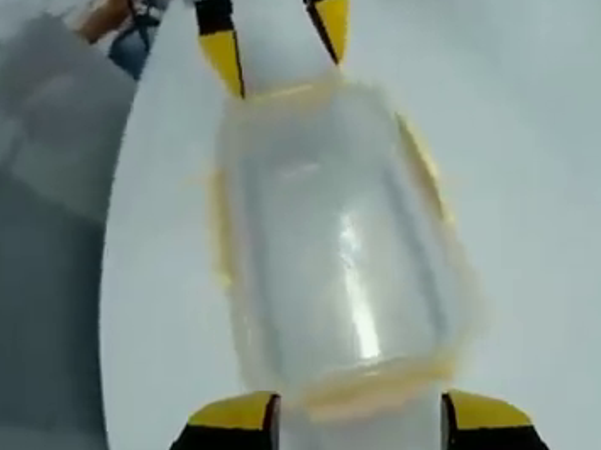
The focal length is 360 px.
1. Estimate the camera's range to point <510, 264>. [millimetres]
about 213 millimetres
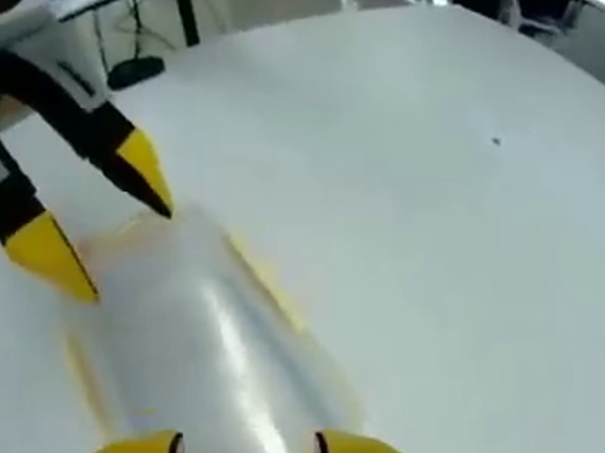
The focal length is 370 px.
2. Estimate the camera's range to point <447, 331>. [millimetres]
about 245 millimetres
